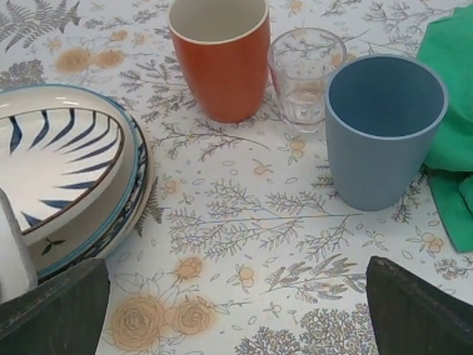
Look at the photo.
Going from the bottom of the image toward the top, which do you get to later: the orange mug at (218, 44) or the light-blue cup at (384, 126)? Answer in JSON. Answer: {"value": "the orange mug"}
If I tell someone standing where the camera is to look right of the orange mug at (218, 44) to find the light-blue cup at (384, 126), is that correct advice? Answer in JSON. Answer: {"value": "yes"}
Someone who gets it wrong says the light-blue cup at (384, 126) is on which side of the gripper in the camera view, left or right? Answer in JSON. Answer: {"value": "left"}
